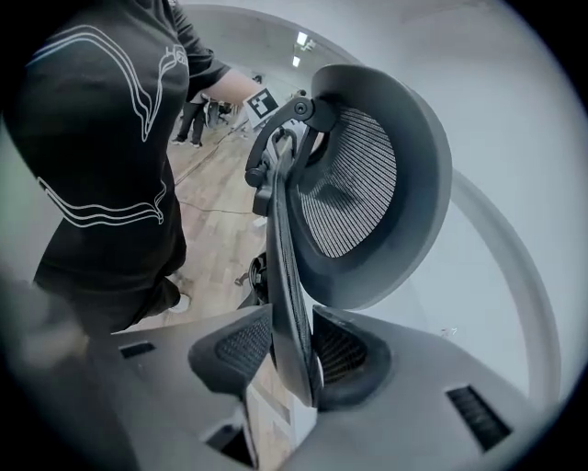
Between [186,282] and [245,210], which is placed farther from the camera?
[245,210]

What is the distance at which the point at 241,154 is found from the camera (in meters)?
2.194

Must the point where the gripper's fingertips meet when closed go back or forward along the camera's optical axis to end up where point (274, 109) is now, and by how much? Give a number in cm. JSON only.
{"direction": "forward", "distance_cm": 13.9}

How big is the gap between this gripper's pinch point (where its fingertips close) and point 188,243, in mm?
1178

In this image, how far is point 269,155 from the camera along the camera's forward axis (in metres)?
0.365

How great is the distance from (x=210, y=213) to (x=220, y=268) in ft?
1.851

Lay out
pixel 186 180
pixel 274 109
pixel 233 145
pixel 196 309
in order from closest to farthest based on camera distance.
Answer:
pixel 274 109 < pixel 196 309 < pixel 186 180 < pixel 233 145

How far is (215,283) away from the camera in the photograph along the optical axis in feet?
2.930

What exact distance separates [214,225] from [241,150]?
1908 mm

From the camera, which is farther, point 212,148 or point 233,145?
point 233,145

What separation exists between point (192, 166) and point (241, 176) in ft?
2.183

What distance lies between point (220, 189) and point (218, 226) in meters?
0.568

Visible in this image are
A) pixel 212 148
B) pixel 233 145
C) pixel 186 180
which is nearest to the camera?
pixel 186 180

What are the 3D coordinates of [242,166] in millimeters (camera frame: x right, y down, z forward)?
(-808, -1065, 1945)

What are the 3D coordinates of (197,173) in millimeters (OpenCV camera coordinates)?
(-1186, -768, 1423)

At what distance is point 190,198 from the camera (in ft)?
3.881

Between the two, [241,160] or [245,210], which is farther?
[241,160]

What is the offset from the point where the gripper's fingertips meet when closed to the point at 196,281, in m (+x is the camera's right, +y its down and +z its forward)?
(-0.682, 0.272, 0.722)

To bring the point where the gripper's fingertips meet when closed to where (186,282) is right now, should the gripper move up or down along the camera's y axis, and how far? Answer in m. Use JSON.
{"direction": "down", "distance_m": 0.273}

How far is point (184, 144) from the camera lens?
163.0cm

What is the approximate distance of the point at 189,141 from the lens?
1703 millimetres

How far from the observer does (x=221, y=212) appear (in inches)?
50.54

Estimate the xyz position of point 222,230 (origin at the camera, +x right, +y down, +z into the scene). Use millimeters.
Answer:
(-647, -48, 1173)

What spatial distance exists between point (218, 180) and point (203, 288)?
4.220ft

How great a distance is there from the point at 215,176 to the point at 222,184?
19.1 cm

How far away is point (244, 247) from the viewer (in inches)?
46.73

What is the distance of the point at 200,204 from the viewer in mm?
1202
